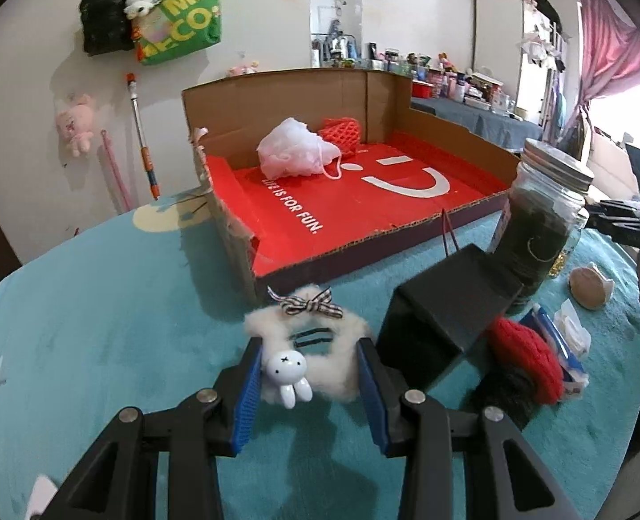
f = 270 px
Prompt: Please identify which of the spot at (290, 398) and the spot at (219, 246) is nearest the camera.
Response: spot at (290, 398)

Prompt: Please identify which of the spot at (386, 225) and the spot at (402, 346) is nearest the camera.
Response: spot at (402, 346)

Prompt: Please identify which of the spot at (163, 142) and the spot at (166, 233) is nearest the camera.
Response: spot at (166, 233)

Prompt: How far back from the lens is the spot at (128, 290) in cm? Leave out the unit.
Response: 19.7

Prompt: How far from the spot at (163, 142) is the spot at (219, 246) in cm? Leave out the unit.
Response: 105.8

